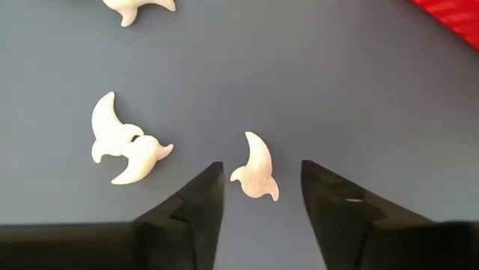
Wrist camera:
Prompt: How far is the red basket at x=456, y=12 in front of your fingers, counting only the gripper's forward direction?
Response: Something like 1.5cm.

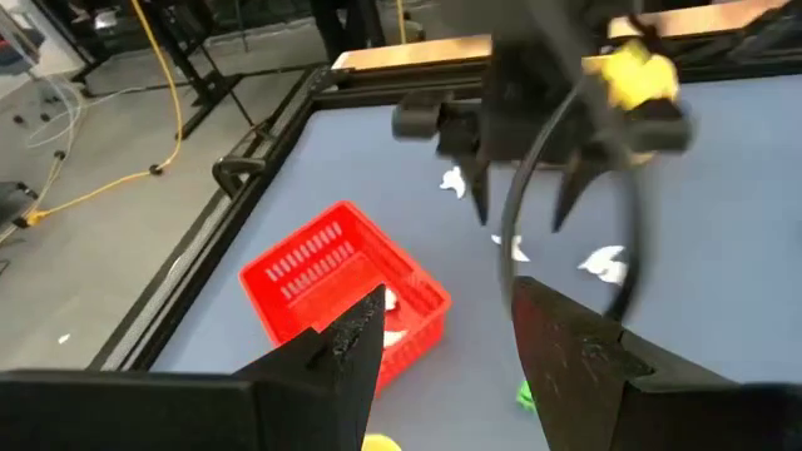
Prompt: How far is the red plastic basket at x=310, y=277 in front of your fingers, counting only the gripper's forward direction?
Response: Something like 24.0cm.

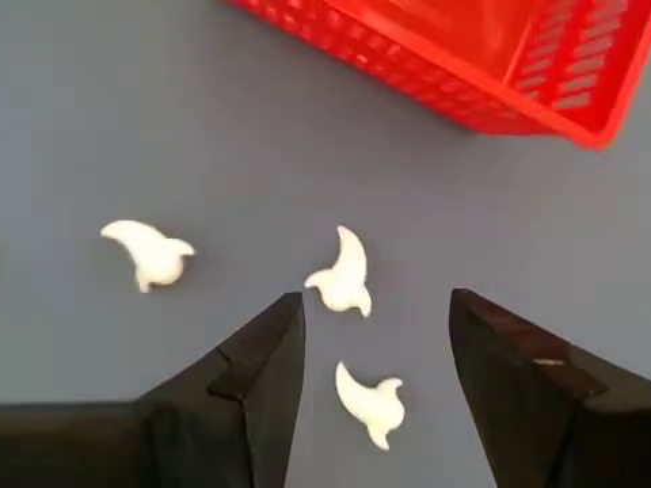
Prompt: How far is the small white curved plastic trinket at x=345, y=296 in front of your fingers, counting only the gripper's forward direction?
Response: Something like 6.0cm.

